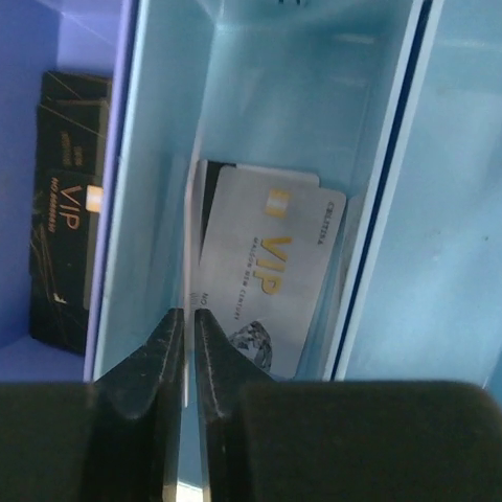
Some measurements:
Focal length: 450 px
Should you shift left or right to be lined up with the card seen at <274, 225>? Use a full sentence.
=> In the photo, the card seen at <274, 225> is found to the right of the gripper.
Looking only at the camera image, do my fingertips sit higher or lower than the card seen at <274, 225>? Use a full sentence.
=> In the camera image, the fingertips appear lower than the card seen at <274, 225>.
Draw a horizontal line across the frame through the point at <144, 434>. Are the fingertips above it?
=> Yes.
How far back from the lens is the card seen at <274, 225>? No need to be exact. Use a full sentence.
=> In camera coordinates, the card seen at <274, 225> has a depth of 8 inches.
